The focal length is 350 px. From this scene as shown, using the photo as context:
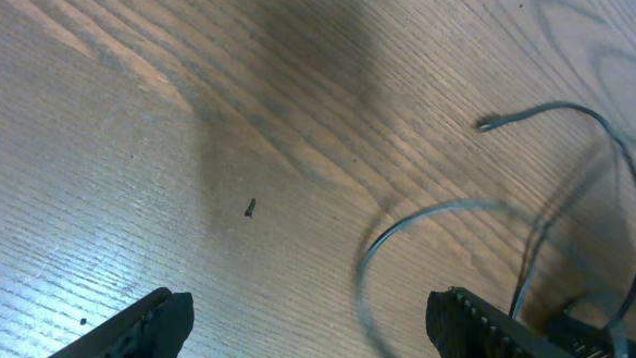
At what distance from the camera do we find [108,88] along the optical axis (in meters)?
0.198

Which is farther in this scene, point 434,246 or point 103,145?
point 434,246

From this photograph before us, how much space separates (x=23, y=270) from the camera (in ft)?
0.592

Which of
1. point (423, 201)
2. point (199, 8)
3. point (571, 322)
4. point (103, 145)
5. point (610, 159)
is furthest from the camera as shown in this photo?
point (610, 159)

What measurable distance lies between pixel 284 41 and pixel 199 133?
83mm

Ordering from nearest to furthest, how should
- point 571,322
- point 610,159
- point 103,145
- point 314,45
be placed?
1. point 103,145
2. point 314,45
3. point 571,322
4. point 610,159

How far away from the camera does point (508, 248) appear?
0.305 meters

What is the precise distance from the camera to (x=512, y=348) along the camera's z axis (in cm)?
6.5

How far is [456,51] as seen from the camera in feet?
0.945

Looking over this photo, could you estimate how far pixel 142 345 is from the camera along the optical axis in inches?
2.99

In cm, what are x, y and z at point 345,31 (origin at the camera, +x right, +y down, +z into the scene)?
(1.9, -10.5, 25.2)

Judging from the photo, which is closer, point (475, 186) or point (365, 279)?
point (365, 279)

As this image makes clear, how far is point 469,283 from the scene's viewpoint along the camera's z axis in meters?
0.288

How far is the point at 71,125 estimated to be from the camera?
190mm

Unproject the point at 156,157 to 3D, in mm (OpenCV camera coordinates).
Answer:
(-96, -13, 206)

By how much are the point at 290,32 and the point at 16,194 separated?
185 millimetres

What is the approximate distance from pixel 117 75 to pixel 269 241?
0.133 metres

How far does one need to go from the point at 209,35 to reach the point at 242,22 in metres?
0.024

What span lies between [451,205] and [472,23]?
0.495 ft

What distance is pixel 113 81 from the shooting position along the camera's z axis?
0.199 meters

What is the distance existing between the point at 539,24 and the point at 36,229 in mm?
413

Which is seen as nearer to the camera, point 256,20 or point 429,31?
point 256,20

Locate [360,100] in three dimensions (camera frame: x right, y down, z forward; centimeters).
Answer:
(3.0, -5.6, 25.5)
